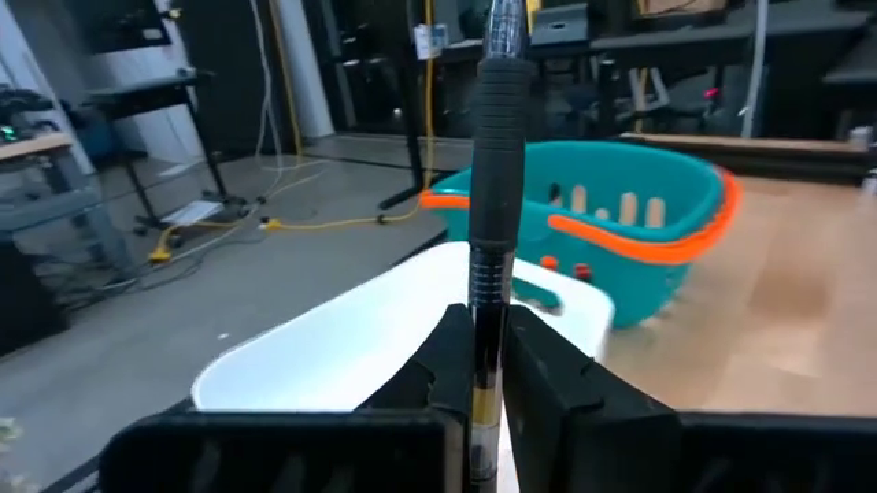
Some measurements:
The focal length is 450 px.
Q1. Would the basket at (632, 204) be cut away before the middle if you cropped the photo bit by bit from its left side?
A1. no

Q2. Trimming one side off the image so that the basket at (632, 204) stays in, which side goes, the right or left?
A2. left

